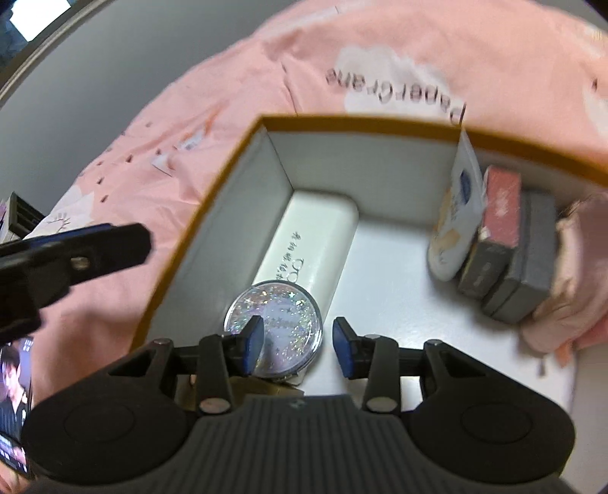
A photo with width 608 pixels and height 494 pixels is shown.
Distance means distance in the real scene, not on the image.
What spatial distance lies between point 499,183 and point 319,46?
286mm

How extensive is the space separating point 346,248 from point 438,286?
83 millimetres

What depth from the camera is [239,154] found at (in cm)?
18.1

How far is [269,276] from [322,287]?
0.041m

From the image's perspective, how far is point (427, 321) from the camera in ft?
0.642

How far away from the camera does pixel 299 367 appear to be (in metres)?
0.170

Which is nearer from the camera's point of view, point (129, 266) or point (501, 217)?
point (129, 266)

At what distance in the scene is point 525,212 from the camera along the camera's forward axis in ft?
0.442

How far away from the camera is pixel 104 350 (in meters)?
0.169

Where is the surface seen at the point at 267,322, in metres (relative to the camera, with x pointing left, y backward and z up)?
(0.021, -0.188, -0.044)

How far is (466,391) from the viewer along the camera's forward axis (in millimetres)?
56

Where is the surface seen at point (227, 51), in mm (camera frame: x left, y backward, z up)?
(141, -447, 409)

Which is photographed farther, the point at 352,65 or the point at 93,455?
the point at 352,65

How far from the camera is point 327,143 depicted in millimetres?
190

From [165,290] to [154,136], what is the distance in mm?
357

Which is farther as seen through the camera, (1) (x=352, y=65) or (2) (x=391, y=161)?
(1) (x=352, y=65)

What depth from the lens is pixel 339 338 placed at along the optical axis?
0.401 ft

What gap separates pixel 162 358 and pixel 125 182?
35.4cm

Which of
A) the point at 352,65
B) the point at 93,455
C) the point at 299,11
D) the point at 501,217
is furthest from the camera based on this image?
the point at 299,11

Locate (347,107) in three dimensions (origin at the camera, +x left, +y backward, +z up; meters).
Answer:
(-0.055, -0.287, 0.168)

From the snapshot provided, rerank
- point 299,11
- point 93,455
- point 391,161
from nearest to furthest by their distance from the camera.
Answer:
point 93,455 → point 391,161 → point 299,11

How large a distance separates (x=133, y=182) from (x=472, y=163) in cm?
36.6

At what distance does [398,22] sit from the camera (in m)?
0.239
